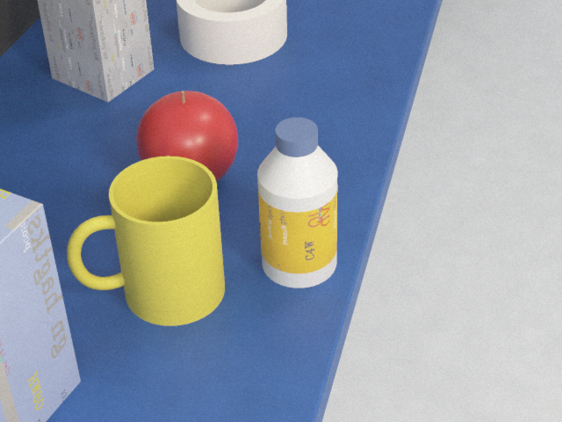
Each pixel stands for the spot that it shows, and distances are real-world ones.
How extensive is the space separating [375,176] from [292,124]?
175mm

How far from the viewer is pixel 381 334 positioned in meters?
1.953

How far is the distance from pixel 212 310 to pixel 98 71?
0.301m

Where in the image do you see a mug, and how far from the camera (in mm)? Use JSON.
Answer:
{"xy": [161, 253], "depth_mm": 780}

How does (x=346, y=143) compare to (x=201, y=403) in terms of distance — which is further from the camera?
(x=346, y=143)

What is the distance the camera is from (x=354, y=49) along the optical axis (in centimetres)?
110.5

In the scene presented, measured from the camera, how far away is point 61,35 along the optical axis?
1032mm

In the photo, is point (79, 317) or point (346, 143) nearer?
point (79, 317)

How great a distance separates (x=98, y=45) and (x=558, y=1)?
201.3 cm

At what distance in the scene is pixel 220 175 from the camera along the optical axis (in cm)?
92.3

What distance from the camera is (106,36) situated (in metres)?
1.009

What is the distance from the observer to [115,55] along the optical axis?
3.377ft

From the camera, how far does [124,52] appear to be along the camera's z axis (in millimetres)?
1038

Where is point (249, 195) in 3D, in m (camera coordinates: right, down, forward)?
(-0.026, -0.013, 0.938)

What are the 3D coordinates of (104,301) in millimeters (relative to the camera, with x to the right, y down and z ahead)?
(-133, 68, 848)

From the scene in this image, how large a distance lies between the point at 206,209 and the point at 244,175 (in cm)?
18.6

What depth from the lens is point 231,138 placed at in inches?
36.04

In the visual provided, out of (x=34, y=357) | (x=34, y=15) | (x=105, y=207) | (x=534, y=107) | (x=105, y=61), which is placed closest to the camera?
(x=34, y=357)
